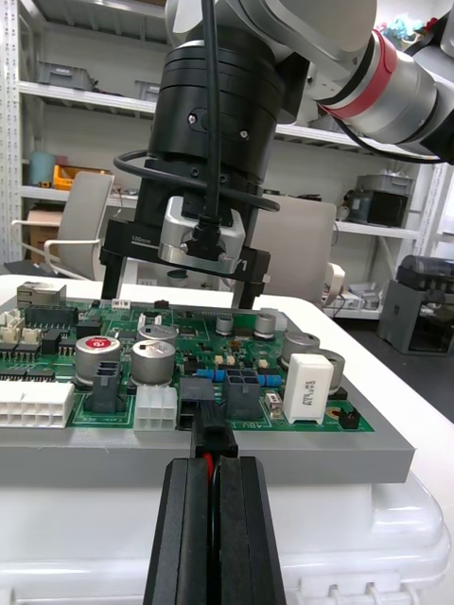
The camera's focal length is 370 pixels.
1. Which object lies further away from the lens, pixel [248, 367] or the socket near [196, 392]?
My answer is pixel [248, 367].
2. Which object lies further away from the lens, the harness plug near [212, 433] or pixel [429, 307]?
My answer is pixel [429, 307].
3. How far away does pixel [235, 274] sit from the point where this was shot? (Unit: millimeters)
It's roughly 249 millimeters from the lens.
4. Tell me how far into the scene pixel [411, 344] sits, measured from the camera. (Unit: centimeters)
Its depth is about 257.1 centimeters.
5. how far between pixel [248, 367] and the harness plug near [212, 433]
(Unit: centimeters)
I'd say 7.3 centimeters.
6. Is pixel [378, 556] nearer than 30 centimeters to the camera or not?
Yes.
